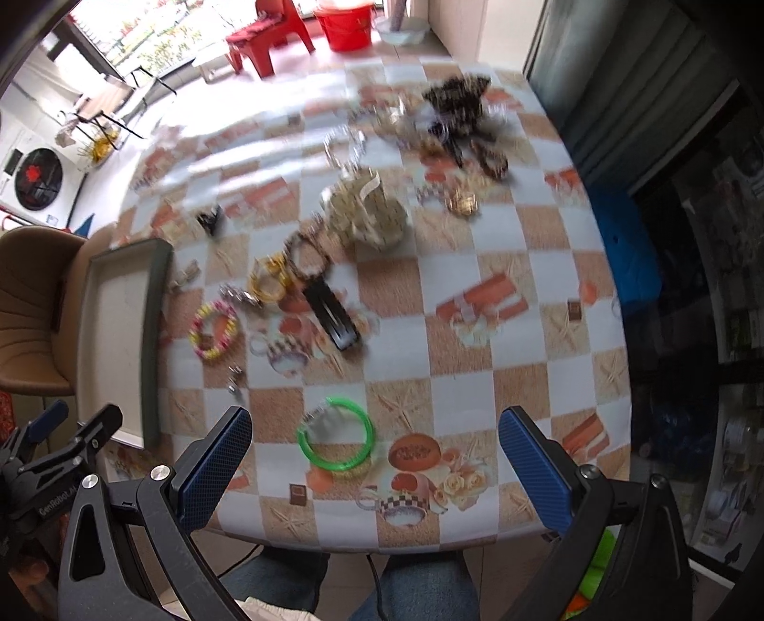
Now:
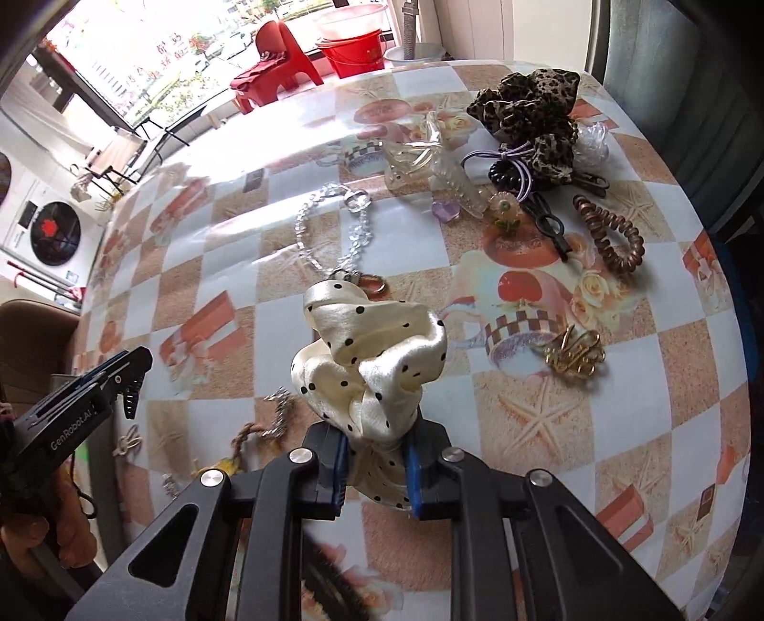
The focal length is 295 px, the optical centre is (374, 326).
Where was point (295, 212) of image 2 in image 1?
[323, 139]
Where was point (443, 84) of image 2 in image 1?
[413, 76]
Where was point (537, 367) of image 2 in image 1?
[442, 208]
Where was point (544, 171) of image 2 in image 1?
[455, 130]
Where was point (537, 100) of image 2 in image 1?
[461, 95]
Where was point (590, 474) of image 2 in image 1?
[474, 258]
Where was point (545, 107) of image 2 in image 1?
[464, 98]
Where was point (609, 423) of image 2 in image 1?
[482, 237]
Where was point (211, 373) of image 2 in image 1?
[269, 214]
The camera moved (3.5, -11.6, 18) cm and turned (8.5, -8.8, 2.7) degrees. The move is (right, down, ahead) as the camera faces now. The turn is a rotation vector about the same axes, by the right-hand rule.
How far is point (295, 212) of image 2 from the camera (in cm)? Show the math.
Match in image 1: (323, 139)
Lens distortion: too large to triangulate
Estimated depth ≈ 20.8 cm
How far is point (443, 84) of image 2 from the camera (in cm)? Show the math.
Match in image 1: (413, 76)
Lens distortion: too large to triangulate
Estimated depth ≈ 21.2 cm
